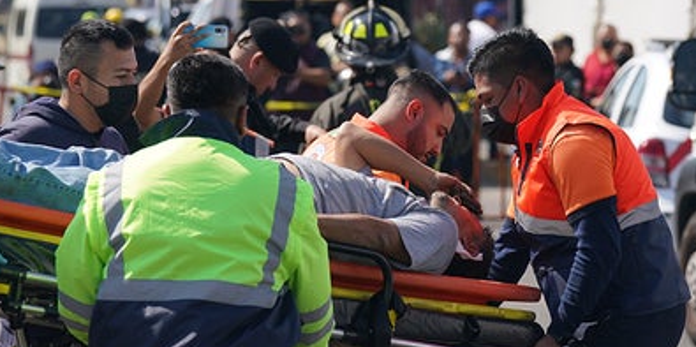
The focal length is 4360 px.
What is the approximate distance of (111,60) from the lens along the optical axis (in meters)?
14.6

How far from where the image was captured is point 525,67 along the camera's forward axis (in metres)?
13.3

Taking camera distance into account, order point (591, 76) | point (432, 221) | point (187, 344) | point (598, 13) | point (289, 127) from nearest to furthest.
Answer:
point (187, 344), point (432, 221), point (289, 127), point (591, 76), point (598, 13)

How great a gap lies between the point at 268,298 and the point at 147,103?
5897 mm

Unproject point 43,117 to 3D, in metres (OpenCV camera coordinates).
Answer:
(-1.01, -0.19, 14.42)

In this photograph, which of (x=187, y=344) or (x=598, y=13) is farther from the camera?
(x=598, y=13)

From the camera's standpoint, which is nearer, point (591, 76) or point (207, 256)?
point (207, 256)

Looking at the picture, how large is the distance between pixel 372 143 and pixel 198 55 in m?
2.76

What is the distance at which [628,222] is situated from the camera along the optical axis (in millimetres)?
12956

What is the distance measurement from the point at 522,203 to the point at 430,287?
2.13 feet

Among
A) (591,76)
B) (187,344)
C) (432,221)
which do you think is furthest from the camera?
(591,76)

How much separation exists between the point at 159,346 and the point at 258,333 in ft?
0.92

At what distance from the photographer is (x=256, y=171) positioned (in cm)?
1070

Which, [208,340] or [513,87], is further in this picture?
[513,87]

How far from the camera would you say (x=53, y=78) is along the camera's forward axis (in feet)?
116

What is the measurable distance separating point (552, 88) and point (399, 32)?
827 cm

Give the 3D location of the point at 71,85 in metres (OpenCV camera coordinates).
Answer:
(-0.92, -0.29, 14.57)

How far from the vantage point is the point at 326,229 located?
12.4 metres

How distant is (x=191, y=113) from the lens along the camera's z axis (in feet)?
36.2

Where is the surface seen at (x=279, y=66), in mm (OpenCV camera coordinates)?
(-284, -444, 18004)

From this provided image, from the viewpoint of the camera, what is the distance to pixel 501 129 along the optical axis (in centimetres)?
1352

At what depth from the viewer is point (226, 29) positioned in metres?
16.2

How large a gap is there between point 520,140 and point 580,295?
2.53 ft
